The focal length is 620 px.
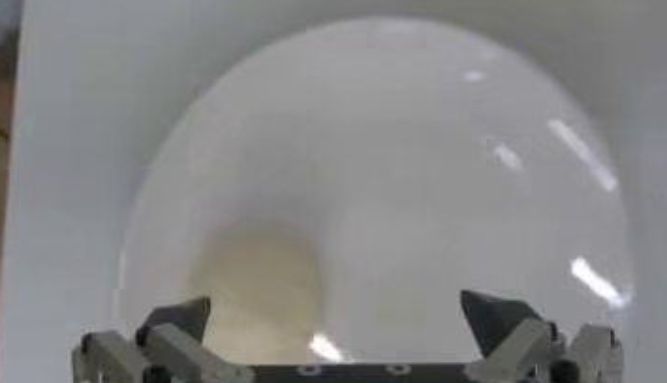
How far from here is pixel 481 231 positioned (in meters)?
0.399

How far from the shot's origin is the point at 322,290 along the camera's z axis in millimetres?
384

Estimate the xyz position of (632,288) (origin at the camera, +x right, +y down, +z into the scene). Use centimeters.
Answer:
(19.6, 6.3, 41.5)

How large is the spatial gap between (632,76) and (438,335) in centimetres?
21.2

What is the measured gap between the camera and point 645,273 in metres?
0.425

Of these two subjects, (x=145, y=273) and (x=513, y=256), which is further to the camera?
(x=513, y=256)

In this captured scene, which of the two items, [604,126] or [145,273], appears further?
[604,126]

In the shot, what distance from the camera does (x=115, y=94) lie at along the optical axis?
1.169ft

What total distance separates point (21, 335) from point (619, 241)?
1.233 ft

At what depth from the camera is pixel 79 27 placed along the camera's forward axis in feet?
1.146

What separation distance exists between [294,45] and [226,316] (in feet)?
0.543

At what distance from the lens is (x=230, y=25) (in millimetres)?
364

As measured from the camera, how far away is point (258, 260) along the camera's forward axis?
37.5cm

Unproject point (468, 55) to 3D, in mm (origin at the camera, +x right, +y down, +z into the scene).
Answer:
(81, -82, 371)

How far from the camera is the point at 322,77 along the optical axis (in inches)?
14.26

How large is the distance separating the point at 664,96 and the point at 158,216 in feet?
1.100

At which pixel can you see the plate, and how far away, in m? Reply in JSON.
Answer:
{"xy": [457, 147], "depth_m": 0.389}

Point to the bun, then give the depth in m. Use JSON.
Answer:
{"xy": [262, 293], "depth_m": 0.377}

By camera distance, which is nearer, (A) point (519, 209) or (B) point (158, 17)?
(B) point (158, 17)
